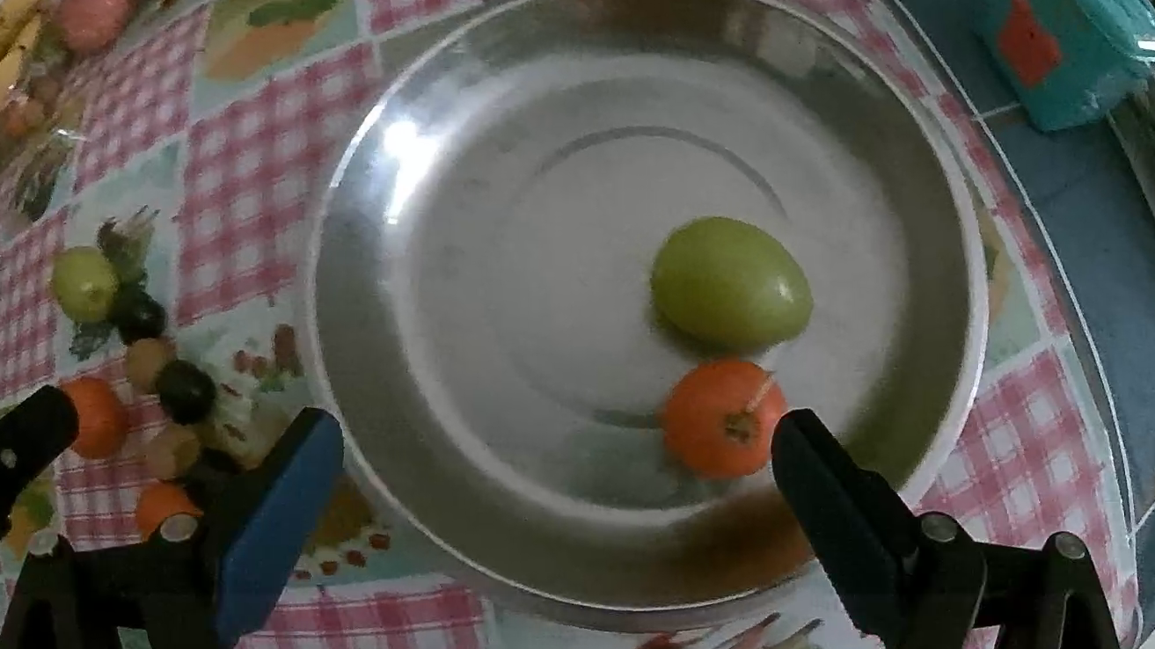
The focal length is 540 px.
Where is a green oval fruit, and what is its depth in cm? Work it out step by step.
Pixel: (724, 280)
Endpoints: (711, 345), (755, 226)
Apparent span = sqrt((755 - 711)^2 + (345 - 226)^2) = 127 px
Physical span: about 3.7 cm
Distance from the camera = focal length * physical span / apparent span = 540 * 3.7 / 127 = 15.7 cm
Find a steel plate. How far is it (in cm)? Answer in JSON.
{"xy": [494, 363], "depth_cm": 18.0}
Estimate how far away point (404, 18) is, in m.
0.247
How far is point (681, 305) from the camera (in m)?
0.154
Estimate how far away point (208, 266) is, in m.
0.214
